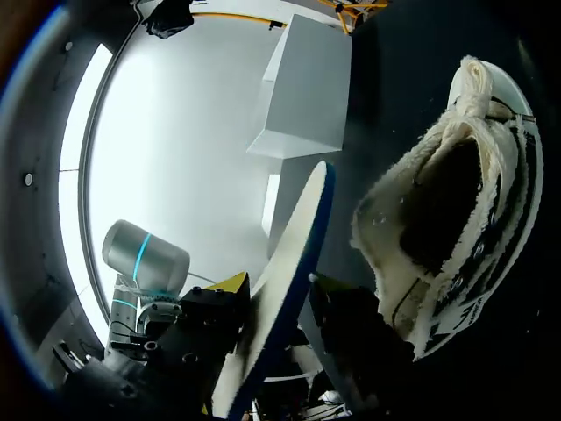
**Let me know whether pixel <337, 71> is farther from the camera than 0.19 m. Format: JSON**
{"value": true}

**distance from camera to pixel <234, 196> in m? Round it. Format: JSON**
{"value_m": 1.4}

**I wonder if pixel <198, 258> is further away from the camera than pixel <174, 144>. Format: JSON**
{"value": true}

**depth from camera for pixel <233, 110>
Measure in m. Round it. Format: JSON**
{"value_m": 1.3}

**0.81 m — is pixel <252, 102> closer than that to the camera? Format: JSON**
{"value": false}

